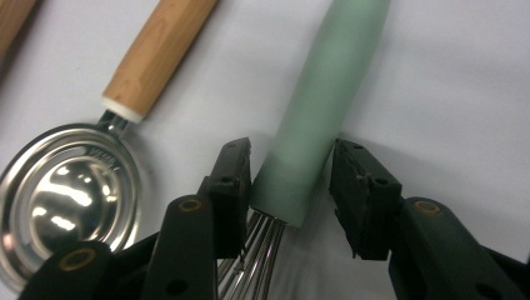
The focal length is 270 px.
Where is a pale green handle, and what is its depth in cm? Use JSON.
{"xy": [341, 53], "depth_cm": 9.7}
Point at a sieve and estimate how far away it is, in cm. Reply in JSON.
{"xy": [70, 178], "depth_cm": 12.2}
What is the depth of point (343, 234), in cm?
11.4
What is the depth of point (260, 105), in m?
0.13
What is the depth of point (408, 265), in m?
0.06
